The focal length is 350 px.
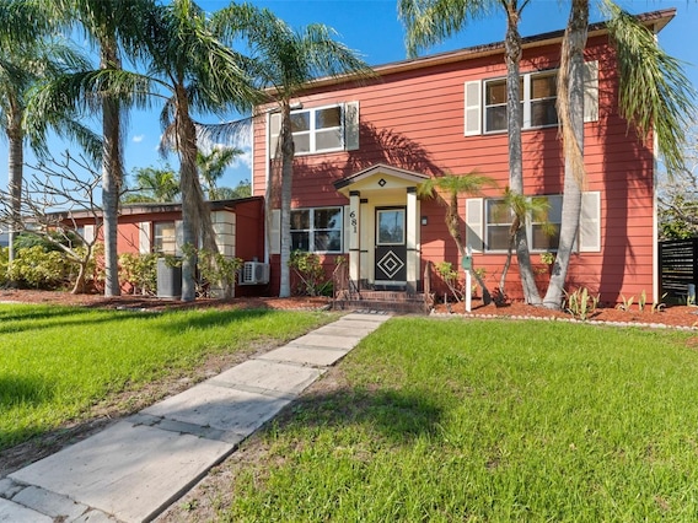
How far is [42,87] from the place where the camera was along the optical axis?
7.31 metres

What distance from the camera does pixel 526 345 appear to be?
4.42m

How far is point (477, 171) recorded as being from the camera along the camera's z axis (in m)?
8.53

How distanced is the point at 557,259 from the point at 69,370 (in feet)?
26.7

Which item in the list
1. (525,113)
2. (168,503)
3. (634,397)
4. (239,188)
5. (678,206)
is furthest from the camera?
(239,188)

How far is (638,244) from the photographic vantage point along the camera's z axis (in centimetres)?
758

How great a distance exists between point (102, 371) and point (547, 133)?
952 cm

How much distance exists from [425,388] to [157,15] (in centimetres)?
886

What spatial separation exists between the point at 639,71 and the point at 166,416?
9.29 meters

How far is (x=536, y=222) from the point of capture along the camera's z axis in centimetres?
802

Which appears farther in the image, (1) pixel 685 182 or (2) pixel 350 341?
(1) pixel 685 182

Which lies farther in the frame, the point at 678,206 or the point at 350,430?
the point at 678,206

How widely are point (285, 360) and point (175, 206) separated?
7.76 m

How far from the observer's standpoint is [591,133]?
7.86 m

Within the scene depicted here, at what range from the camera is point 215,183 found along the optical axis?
21.3 metres

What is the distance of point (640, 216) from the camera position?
756 cm

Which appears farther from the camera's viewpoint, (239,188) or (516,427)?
(239,188)

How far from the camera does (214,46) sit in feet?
22.7

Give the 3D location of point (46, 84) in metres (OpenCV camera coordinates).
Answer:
(-6.53, -3.82, 7.44)

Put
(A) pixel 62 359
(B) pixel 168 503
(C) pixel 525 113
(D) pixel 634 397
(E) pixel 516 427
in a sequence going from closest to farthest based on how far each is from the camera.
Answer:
(B) pixel 168 503 < (E) pixel 516 427 < (D) pixel 634 397 < (A) pixel 62 359 < (C) pixel 525 113

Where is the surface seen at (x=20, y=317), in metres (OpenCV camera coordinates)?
(-6.09, 1.04, 6.38)

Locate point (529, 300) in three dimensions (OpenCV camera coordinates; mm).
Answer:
(3857, 833, 7442)

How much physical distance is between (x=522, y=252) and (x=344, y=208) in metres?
4.61
